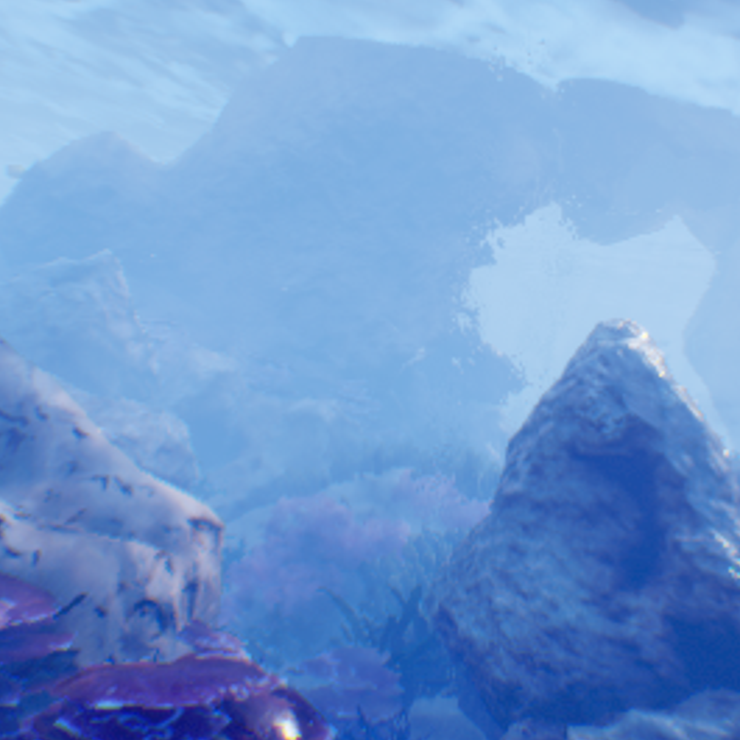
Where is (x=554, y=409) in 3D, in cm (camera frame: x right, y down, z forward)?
(184, 34, 873)

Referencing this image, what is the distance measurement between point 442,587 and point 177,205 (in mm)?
17480

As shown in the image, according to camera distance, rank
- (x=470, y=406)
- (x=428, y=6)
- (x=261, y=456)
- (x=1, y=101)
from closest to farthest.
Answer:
1. (x=261, y=456)
2. (x=428, y=6)
3. (x=470, y=406)
4. (x=1, y=101)

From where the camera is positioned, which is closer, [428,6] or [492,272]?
[428,6]

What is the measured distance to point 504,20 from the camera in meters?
21.2

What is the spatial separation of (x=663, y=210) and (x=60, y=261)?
62.6 feet

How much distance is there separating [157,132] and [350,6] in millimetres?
24337

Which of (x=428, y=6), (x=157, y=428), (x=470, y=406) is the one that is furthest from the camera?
(x=470, y=406)

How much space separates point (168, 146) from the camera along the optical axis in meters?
47.9

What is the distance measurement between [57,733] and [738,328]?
2952 cm

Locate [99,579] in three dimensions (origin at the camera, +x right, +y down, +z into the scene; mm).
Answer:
(-1807, 1377, 6789)

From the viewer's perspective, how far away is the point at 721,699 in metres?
7.13

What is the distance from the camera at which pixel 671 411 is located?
8.26 meters

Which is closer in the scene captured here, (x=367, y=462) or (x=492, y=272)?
(x=367, y=462)

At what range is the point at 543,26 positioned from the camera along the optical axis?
68.9 ft

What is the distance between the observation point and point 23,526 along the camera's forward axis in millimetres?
6764

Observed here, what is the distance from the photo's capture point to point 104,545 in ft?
22.8

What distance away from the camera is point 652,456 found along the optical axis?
26.7ft

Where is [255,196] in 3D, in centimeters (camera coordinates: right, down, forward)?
(-298, -483, 2447)

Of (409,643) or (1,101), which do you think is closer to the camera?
(409,643)

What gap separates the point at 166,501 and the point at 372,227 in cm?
1784

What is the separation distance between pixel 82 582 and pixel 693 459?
202 inches

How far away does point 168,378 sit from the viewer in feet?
69.9
